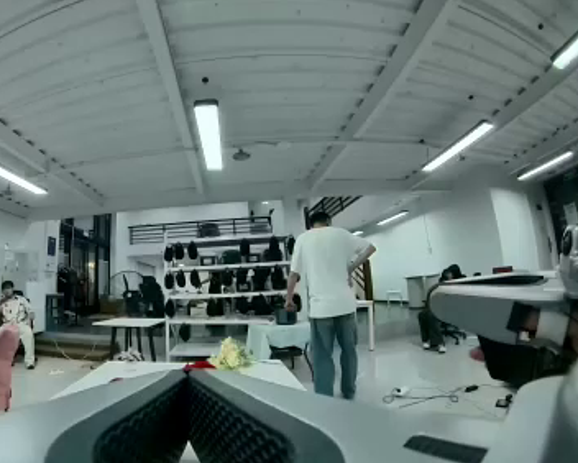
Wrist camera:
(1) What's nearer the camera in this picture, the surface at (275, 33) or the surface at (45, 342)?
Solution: The surface at (275, 33).
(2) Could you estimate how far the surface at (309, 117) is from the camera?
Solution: 2.81 metres from the camera.
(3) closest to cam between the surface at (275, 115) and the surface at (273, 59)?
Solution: The surface at (273, 59) is in front.
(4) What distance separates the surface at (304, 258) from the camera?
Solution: I'd say 2.18 metres.
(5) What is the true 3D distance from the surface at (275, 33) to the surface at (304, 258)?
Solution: Roughly 1.79 metres.
